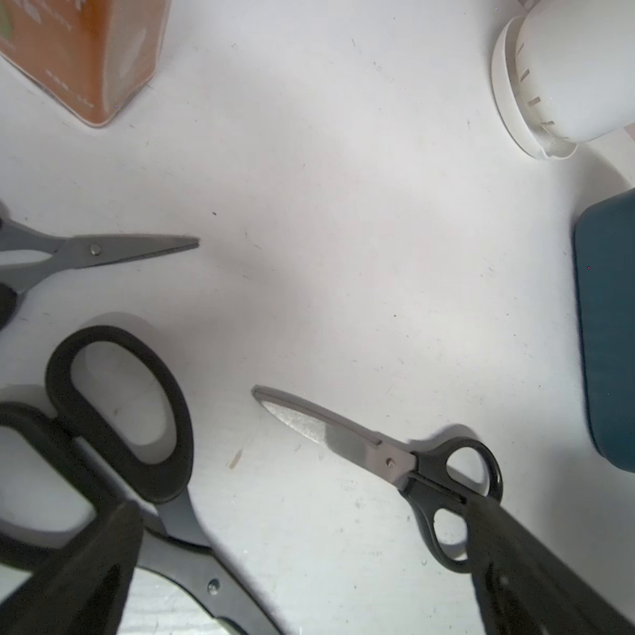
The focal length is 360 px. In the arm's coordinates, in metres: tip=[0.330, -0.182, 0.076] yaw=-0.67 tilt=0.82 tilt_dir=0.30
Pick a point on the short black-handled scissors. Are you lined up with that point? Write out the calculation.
Short black-handled scissors: at (414, 470)
Going straight down, the gripper lands at: (224, 463)
Offset right in the picture ≈ 0.104 m
Offset up in the picture ≈ -0.013 m
Picture right, in the arm's axes = (cos(yaw), sin(yaw)) = (cos(-0.67), sin(-0.67)) = (0.784, -0.621)
Picture up, in the arm's axes = (-sin(yaw), cos(yaw)) = (0.621, 0.784)
Move = offset right * picture right + offset up * picture up = 0.104 * (0.784, -0.621) + (-0.013) * (0.621, 0.784) = (0.073, -0.075) m
Goal = tip + move = (0.330, -0.182) + (0.073, -0.075) = (0.403, -0.257) m
Length of the move = sqrt(0.073^2 + (-0.075)^2) = 0.105 m
Lined up (within 0.02 m)? 0.105 >= 0.02, so no
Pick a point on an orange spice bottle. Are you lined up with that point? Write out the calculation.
Orange spice bottle: at (86, 47)
Going straight down, the gripper lands at: (224, 463)
Offset right in the picture ≈ -0.061 m
Offset up in the picture ≈ 0.124 m
Picture right, in the arm's axes = (cos(yaw), sin(yaw)) = (cos(-0.67), sin(-0.67)) = (0.784, -0.621)
Picture up, in the arm's axes = (-sin(yaw), cos(yaw)) = (0.621, 0.784)
Move = offset right * picture right + offset up * picture up = -0.061 * (0.784, -0.621) + 0.124 * (0.621, 0.784) = (0.029, 0.135) m
Goal = tip + move = (0.330, -0.182) + (0.029, 0.135) = (0.359, -0.047) m
Length of the move = sqrt(0.029^2 + 0.135^2) = 0.138 m
Lined up (within 0.02 m)? 0.138 >= 0.02, so no
